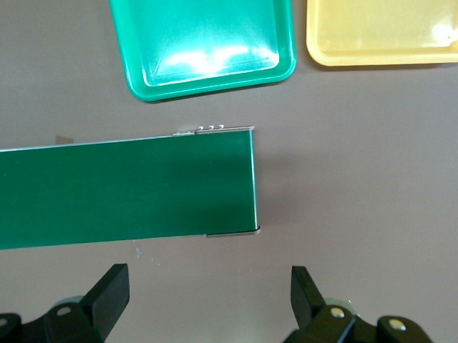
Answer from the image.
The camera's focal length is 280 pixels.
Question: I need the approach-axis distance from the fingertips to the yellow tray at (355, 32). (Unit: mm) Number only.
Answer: 279

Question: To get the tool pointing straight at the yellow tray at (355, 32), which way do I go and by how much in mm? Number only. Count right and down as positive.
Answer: 202, -241

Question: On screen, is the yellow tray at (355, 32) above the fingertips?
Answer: yes

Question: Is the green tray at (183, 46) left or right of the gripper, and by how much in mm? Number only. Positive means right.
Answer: -58

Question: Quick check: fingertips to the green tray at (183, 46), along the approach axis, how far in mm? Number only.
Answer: 283

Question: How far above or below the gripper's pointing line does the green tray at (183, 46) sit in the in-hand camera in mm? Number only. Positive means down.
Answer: -220

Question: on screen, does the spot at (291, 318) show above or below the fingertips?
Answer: below

